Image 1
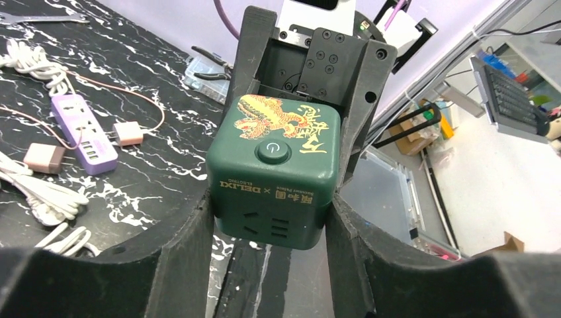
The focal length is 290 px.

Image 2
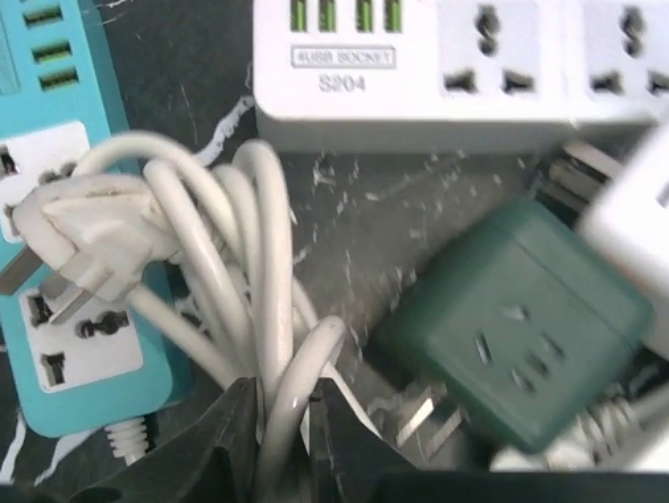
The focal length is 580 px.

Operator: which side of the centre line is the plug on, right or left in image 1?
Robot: Left
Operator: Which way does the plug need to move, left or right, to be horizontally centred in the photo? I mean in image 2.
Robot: Left
